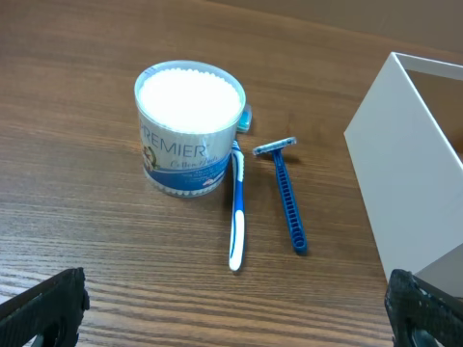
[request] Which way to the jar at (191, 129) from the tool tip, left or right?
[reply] The answer is left.
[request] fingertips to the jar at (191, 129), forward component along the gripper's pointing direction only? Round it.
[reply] 13 centimeters more.
